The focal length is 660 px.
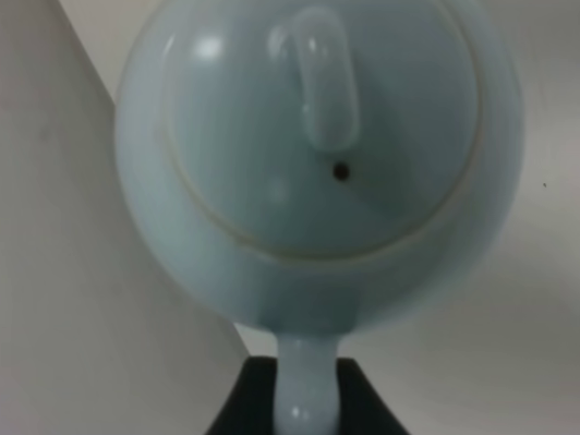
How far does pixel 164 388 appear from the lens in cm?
37.3

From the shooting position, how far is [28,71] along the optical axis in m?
0.35

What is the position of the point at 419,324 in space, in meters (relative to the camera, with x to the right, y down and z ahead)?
(0.047, 0.039, 0.245)

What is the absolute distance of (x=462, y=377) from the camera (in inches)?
9.51

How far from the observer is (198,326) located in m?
0.34

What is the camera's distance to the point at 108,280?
14.55 inches

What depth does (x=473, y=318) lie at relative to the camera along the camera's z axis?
0.753 ft

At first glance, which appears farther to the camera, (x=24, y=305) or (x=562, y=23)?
(x=24, y=305)

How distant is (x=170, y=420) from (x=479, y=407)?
0.20 metres

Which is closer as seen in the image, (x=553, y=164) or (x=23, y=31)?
(x=553, y=164)

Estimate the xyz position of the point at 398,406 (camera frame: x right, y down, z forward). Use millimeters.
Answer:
(43, 75, 267)

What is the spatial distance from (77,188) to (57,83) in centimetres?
5.6

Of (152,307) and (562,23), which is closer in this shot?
(562,23)

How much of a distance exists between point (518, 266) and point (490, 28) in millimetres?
74

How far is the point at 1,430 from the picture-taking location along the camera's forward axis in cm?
33.9

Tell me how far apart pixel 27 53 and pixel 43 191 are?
0.07m

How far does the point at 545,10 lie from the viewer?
0.592 ft
